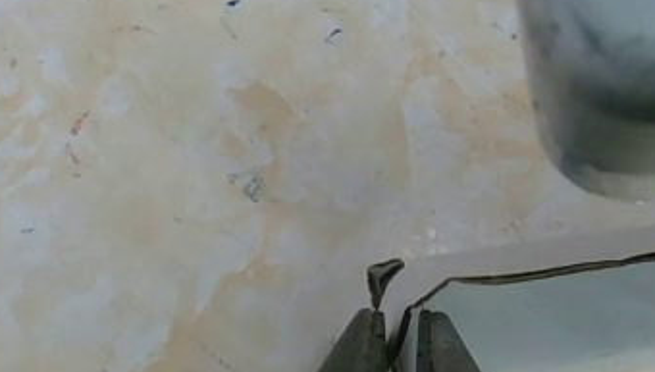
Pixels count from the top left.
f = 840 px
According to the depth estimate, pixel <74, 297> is 9.5 inches from the camera.
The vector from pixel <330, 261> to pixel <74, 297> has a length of 2.9 inches.
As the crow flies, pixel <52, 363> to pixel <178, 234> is 1.9 inches.
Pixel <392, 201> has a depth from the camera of 10.1 inches.
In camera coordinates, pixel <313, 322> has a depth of 9.5 inches.
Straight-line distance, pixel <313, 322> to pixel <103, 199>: 2.8 inches.
